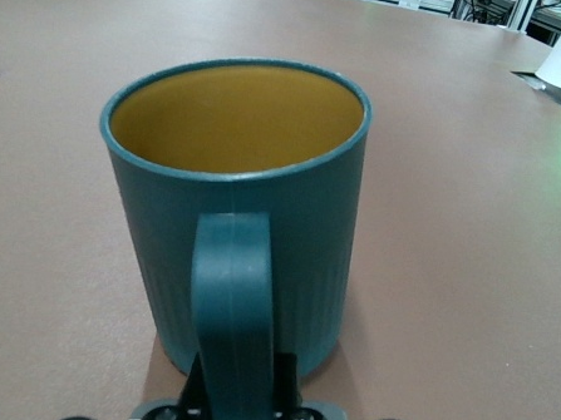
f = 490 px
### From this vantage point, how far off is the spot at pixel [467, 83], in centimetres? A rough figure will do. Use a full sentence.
The estimated depth of the spot at pixel [467, 83] from the camera is 67 centimetres.

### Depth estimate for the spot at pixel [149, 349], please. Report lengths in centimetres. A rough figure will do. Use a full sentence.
Relative to the camera, the spot at pixel [149, 349] sits at a depth of 19 centimetres.

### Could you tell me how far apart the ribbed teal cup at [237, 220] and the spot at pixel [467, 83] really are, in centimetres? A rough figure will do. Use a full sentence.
Going straight from the ribbed teal cup at [237, 220] to the spot at pixel [467, 83] covers 64 centimetres.

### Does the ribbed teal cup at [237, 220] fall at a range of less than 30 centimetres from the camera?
yes

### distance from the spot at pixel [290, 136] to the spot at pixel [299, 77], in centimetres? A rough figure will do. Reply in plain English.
Straight-line distance, the spot at pixel [290, 136] to the spot at pixel [299, 77]: 2 centimetres.

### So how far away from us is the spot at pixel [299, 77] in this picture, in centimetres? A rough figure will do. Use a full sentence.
The estimated depth of the spot at pixel [299, 77] from the camera is 17 centimetres.

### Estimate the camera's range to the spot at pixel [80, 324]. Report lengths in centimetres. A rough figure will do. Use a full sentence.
The estimated depth of the spot at pixel [80, 324] from the camera is 19 centimetres.

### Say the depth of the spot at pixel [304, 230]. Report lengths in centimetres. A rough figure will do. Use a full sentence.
The estimated depth of the spot at pixel [304, 230] from the camera is 13 centimetres.

